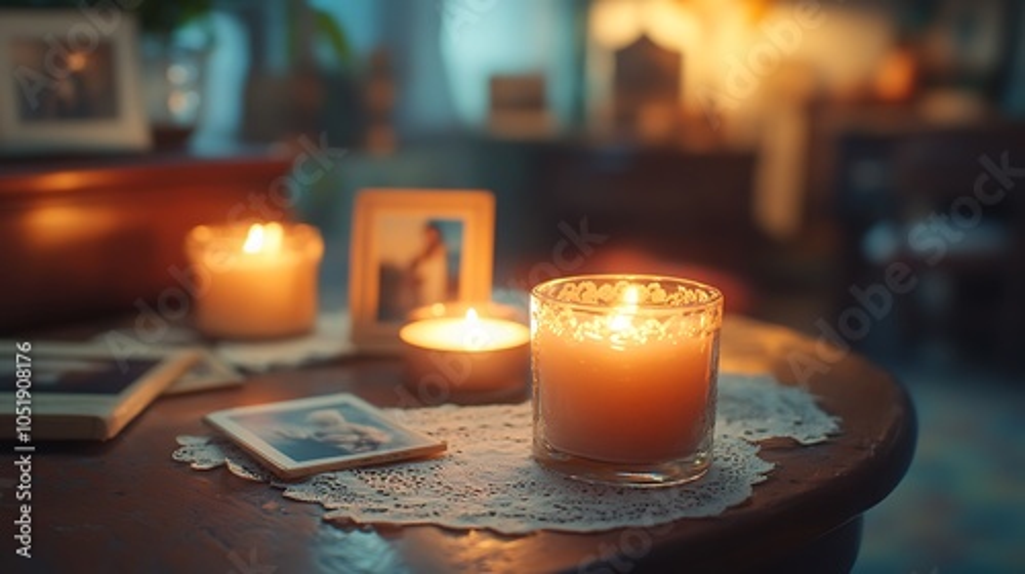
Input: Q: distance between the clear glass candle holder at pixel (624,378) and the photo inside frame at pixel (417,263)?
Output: 26.2 centimetres.
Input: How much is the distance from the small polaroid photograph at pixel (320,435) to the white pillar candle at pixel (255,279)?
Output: 22.6 centimetres.
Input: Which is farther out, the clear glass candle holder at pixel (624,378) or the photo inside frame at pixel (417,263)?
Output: The photo inside frame.
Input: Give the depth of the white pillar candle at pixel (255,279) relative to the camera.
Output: 104.0 centimetres.
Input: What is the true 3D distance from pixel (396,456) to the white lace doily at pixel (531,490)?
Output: 7.0 centimetres.
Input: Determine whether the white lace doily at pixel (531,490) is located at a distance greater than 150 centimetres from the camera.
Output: No.
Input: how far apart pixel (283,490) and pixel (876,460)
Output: 26.3 centimetres.
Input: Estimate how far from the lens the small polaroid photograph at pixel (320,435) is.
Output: 83.4 centimetres.
